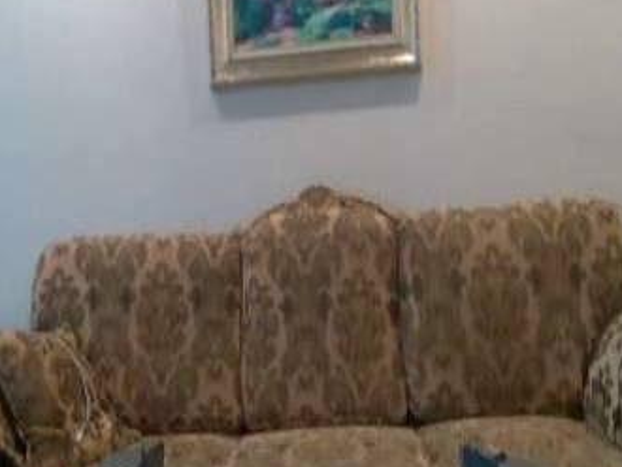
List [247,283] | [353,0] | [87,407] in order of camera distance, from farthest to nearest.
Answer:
[353,0] > [247,283] > [87,407]

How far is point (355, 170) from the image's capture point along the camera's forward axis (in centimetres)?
231.3

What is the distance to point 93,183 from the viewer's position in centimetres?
235.9

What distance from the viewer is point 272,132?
2330mm

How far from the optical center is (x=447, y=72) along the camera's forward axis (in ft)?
7.52

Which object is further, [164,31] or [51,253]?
[164,31]

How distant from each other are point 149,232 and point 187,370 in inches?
21.32

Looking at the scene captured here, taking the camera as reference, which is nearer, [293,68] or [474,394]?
[474,394]

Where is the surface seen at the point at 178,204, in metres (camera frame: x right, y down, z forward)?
(-0.514, -0.082, 2.343)

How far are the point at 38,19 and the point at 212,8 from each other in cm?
70.1

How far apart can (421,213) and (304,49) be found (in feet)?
2.14

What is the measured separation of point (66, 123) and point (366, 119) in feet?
3.82

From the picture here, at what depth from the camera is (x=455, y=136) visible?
2288 mm

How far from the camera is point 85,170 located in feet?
7.74

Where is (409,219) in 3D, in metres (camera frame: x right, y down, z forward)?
(0.326, -0.033, 2.077)

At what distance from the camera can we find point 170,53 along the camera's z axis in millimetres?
2348

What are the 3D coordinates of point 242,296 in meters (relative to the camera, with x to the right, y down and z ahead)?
(-0.235, 0.161, 2.059)

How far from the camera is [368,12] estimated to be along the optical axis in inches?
90.83

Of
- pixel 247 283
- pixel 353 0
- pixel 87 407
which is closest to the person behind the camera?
pixel 87 407

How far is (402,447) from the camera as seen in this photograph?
167.4 centimetres

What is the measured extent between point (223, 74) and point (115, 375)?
36.48 inches

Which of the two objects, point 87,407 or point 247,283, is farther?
point 247,283

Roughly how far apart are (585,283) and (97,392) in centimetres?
153.2
